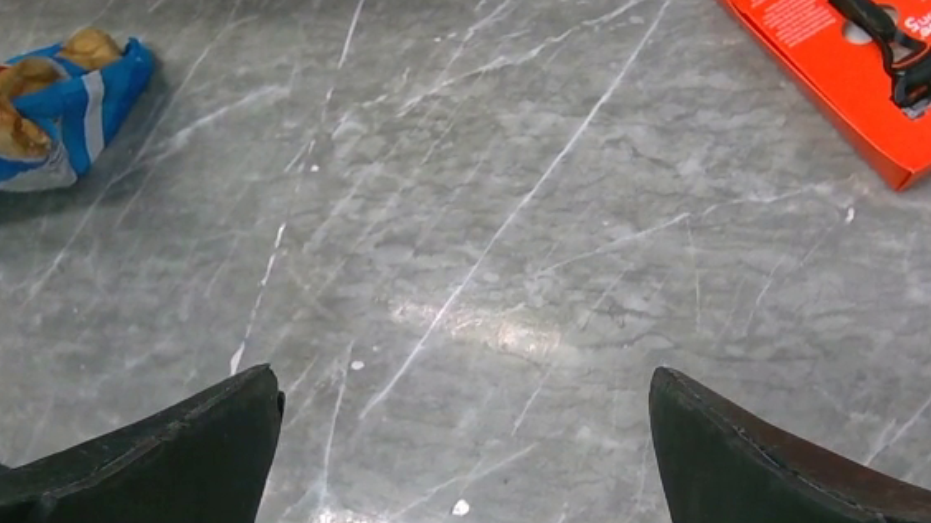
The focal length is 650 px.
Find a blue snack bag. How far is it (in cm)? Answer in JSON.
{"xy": [30, 124], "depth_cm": 38.7}
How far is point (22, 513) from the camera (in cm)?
6.9
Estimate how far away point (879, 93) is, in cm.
34.2
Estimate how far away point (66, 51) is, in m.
0.463
